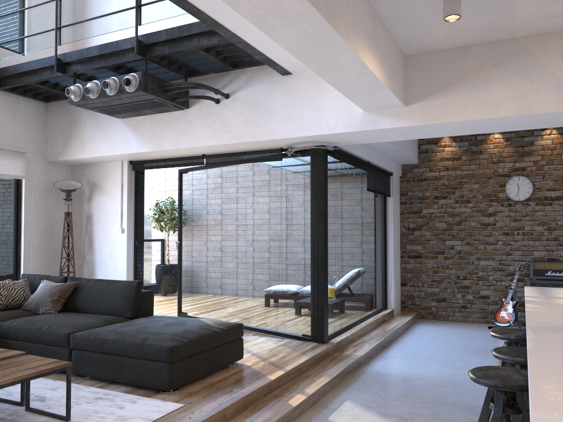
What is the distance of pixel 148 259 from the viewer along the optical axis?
31.1 feet

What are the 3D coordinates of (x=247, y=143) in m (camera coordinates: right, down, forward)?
(-0.35, -0.77, 4.98)

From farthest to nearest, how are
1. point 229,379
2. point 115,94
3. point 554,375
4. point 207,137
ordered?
1. point 207,137
2. point 115,94
3. point 229,379
4. point 554,375

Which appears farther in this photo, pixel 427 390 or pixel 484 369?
pixel 427 390

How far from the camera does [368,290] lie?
21.6 feet

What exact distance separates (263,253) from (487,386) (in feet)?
11.7

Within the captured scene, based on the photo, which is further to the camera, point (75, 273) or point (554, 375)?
point (75, 273)

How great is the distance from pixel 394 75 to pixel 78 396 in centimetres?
332

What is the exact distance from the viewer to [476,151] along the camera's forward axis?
729cm

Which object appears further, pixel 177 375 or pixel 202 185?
pixel 202 185

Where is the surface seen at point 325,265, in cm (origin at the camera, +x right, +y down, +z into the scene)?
(46, 48, 507)

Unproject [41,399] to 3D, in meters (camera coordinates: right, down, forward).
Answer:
(-1.63, 1.23, 3.31)

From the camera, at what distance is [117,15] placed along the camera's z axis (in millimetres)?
4704

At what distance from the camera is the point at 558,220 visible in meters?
6.80

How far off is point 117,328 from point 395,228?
15.6 ft

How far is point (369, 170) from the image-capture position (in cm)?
637

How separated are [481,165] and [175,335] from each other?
548 cm

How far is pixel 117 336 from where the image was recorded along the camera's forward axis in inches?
145

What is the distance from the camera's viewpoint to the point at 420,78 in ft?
13.6

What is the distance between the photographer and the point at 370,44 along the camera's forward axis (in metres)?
3.24

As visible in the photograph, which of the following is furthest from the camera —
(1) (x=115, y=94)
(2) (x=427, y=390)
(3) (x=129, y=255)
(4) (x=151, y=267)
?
(4) (x=151, y=267)

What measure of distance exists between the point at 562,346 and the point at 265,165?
4.20 meters

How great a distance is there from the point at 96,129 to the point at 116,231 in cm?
128
